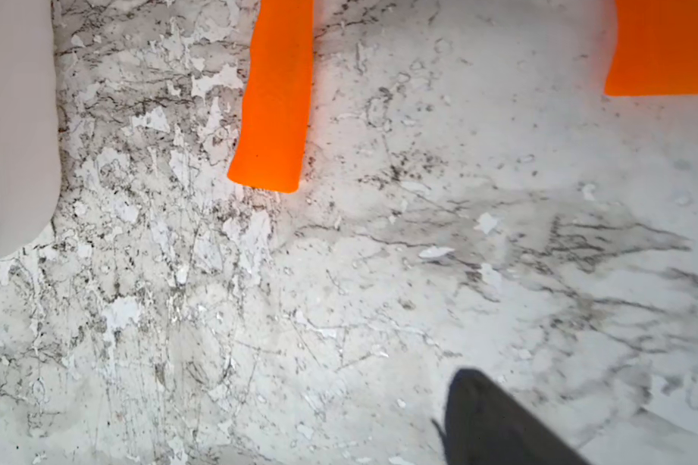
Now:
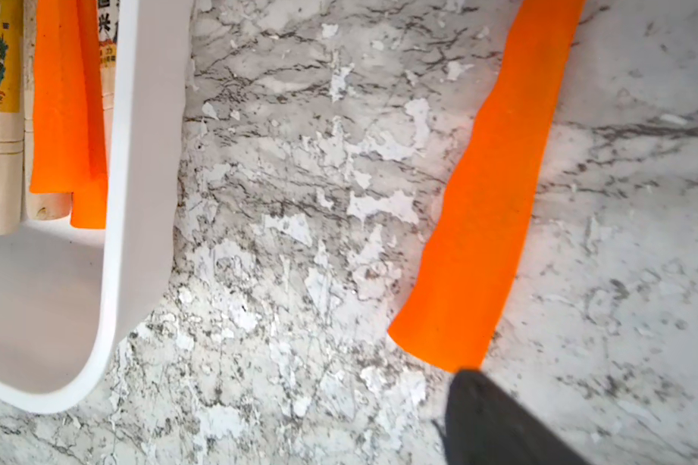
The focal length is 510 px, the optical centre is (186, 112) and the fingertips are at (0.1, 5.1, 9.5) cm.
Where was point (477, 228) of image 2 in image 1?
[277, 73]
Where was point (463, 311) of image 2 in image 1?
[274, 138]
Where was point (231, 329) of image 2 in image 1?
[119, 225]
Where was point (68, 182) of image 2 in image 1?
out of view
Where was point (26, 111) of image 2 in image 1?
out of view
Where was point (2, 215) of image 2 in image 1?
out of view
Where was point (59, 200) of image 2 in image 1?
out of view
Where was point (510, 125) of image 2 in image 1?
out of view
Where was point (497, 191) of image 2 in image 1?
[286, 41]
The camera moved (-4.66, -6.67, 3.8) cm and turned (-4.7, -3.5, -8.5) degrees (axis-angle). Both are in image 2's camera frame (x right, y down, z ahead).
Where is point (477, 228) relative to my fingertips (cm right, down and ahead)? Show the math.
Match in image 1: (277, 73)
Lens distortion: small
Corrected for the turn = (277, 73) rotated by (4.7, 3.5, 8.5) degrees = (318, 46)
Disparity in y = 46 − 228 = -182 px
Pixels from centre = 46 − 112 = -66 px
Depth = (focal length × move down − pixels from centre × move ahead) ÷ disparity = (510 × (-6.67) − (-66) × 3.8) ÷ (-182) = (-3401.7 − (-250.8)) ÷ (-182) = -3150.9 ÷ (-182) = 17.3 cm
Right of the camera ≈ 9.9 cm
Down from the camera ≈ 3.7 cm
From the fingertips = (right, down, depth) − fingertips = (9.9, 3.7, 17.3) − (0.1, 5.1, 9.5) = (9.8, -1.4, 7.8) cm
Would closing now pinch that exact spot? no
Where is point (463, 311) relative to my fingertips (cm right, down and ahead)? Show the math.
Match in image 1: (274, 138)
Lens distortion: small
Corrected for the turn = (274, 138) rotated by (4.7, 3.5, 8.5) degrees = (304, 112)
Disparity in y = 112 − 311 = -199 px
Pixels from centre = 112 − 112 = 0 px
Depth = (focal length × move down − pixels from centre × move ahead) ÷ disparity = (510 × (-6.67) − 0 × 3.8) ÷ (-199) = (-3401.7 − 0) ÷ (-199) = -3401.7 ÷ (-199) = 17.1 cm
Right of the camera ≈ 9.3 cm
Down from the camera ≈ 6.2 cm
From the fingertips = (right, down, depth) − fingertips = (9.3, 6.2, 17.1) − (0.1, 5.1, 9.5) = (9.2, 1.1, 7.6) cm
Would closing now pinch that exact spot? no
